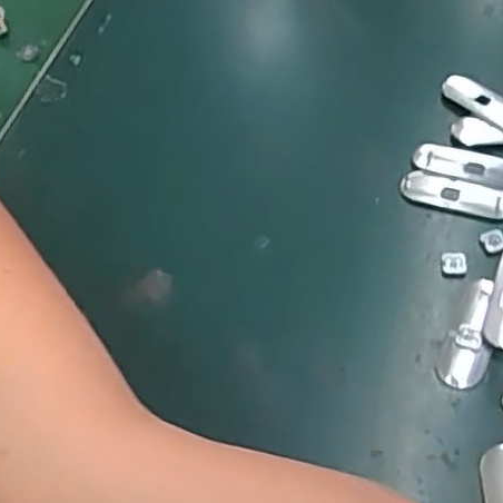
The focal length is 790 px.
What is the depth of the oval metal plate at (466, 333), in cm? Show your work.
Edge pixels: (491, 280), (453, 388)
Actual span ≈ 4.4 cm
Span in the image = √((491 - 453)² + (388 - 280)²) = 114 px
Depth = focal length · actual span / span in the image = 790 · 4.4 / 114 = 30.5 cm
